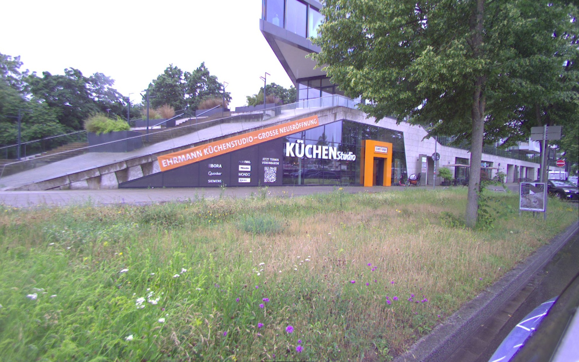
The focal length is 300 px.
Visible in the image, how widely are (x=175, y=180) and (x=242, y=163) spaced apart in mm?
4263

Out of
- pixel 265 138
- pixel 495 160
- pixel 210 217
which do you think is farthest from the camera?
pixel 495 160

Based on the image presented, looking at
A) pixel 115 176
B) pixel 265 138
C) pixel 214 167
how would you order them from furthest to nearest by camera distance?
pixel 265 138, pixel 214 167, pixel 115 176

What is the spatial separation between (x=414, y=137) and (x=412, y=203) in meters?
24.0

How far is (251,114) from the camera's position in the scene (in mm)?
22799

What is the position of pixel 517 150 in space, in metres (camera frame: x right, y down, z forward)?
(48.73, -5.42, 63.08)

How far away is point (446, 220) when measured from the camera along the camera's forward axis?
25.4ft

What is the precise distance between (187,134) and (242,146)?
4339 mm

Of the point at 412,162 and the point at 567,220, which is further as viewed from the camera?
the point at 412,162

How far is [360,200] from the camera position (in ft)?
36.6

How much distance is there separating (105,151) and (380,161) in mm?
22989

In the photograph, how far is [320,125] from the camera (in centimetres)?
2285

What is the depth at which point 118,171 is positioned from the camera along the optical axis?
14740 millimetres

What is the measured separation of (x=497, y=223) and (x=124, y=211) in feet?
29.9

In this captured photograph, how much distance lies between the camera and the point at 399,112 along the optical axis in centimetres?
987

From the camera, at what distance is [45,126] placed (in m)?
32.0

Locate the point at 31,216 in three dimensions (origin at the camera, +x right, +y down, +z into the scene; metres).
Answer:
(-4.63, 0.68, 5.47)

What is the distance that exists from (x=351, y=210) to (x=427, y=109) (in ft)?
11.3

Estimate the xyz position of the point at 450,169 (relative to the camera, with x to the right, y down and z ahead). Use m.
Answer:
(19.71, -0.93, 35.68)

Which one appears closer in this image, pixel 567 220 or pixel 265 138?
pixel 567 220

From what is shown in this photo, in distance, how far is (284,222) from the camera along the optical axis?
6.62 m

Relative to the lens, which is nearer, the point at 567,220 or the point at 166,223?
the point at 166,223

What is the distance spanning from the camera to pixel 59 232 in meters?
4.18
